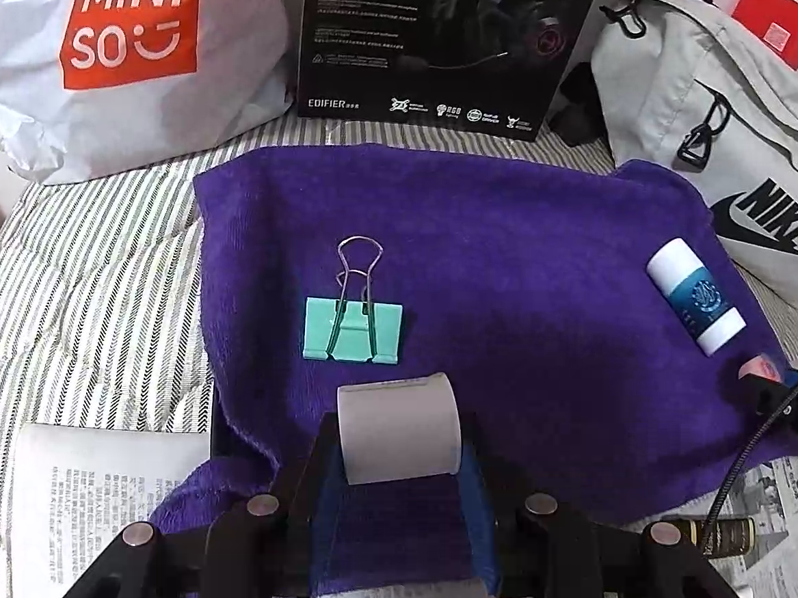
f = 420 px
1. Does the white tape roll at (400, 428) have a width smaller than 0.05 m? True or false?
true
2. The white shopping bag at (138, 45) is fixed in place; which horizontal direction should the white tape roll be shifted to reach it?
left
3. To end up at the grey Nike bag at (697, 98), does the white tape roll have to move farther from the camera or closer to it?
farther
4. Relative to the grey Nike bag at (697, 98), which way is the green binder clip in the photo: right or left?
left
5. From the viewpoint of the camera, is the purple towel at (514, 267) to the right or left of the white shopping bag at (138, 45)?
right
